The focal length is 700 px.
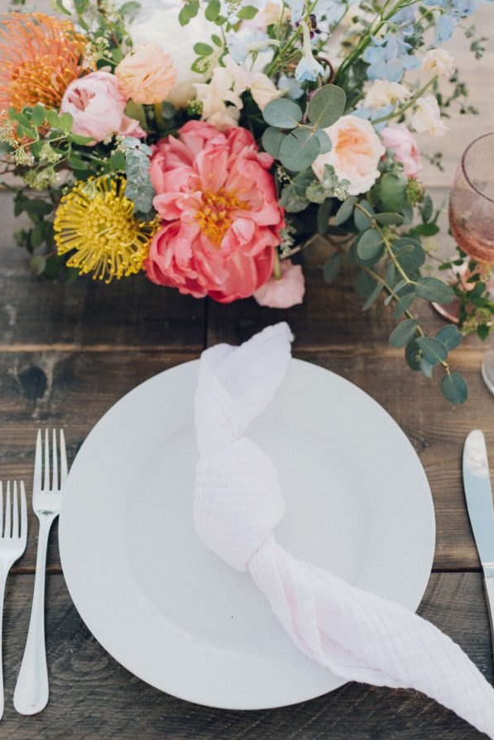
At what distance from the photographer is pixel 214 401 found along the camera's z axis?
669mm

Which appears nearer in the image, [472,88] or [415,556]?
[415,556]

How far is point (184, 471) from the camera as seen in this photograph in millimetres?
701

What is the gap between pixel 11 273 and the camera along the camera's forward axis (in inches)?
34.4

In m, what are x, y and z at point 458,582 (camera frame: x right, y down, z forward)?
(0.20, 0.20, 0.68)

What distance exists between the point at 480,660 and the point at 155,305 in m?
0.51

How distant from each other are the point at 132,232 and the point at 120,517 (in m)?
0.28

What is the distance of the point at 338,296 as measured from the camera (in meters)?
0.85

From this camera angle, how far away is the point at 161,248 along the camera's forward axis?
2.19 feet

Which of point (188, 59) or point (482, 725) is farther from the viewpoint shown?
point (188, 59)

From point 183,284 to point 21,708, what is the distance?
41cm

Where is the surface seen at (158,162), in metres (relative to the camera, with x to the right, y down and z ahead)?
(-0.08, -0.20, 0.66)

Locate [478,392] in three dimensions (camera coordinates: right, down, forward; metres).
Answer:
(0.26, 0.02, 0.78)

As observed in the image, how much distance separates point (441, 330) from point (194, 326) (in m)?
0.29

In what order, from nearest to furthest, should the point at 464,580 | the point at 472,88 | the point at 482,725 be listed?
the point at 482,725
the point at 464,580
the point at 472,88

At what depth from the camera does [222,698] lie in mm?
577

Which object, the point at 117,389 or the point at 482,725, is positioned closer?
the point at 482,725

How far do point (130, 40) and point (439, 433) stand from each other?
525 mm

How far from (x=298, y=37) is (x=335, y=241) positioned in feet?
0.79

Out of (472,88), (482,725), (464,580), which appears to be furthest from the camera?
(472,88)

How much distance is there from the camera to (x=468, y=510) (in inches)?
27.8

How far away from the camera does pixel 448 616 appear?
2.17ft

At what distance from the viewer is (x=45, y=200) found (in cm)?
84
